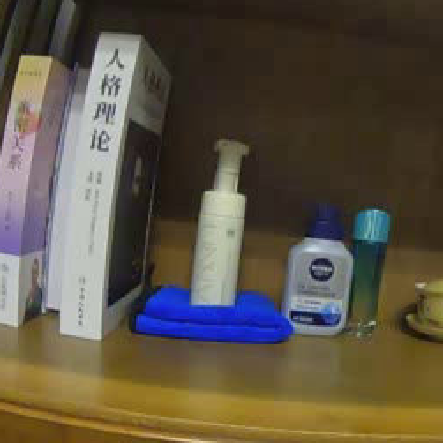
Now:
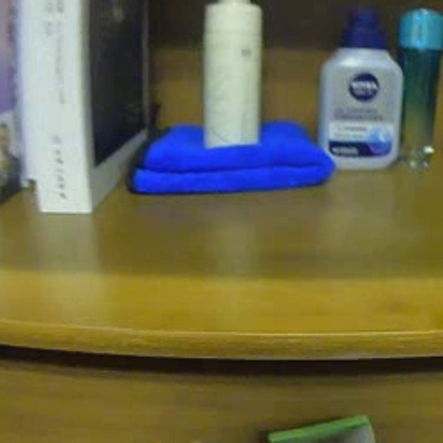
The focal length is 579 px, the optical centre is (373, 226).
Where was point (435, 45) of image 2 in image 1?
[381, 238]
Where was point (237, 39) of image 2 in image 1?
[225, 221]
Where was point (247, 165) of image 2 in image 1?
[224, 321]
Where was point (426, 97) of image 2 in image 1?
[371, 281]
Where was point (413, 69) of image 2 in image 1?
[362, 257]
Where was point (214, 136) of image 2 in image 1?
[199, 297]
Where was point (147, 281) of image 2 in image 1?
[137, 386]
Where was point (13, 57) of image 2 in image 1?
[50, 207]
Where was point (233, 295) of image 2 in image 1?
[212, 405]
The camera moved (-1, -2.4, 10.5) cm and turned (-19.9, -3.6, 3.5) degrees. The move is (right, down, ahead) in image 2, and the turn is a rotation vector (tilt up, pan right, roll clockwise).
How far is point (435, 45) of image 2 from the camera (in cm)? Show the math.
Same point in image 1: (381, 238)
Lens distortion: too large to triangulate
Estimated depth ≈ 43.5 cm
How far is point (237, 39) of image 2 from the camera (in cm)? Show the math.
Same point in image 1: (225, 221)
Lens distortion: too large to triangulate
Estimated depth ≈ 39.9 cm
